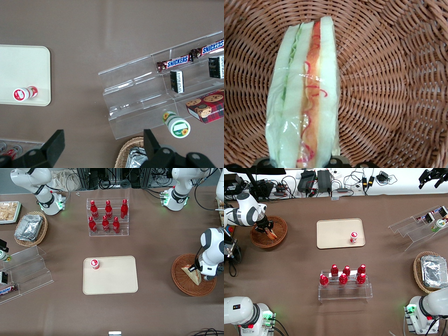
Estimate the camera's range to the sandwich at pixel (305, 104). Give it in m.
0.131 metres
Estimate the camera's range to the round reddish-brown wicker basket at pixel (399, 85). Give it in m.
0.215 metres
Estimate the camera's range to the spot at pixel (408, 111). Give it in m.
0.220 metres
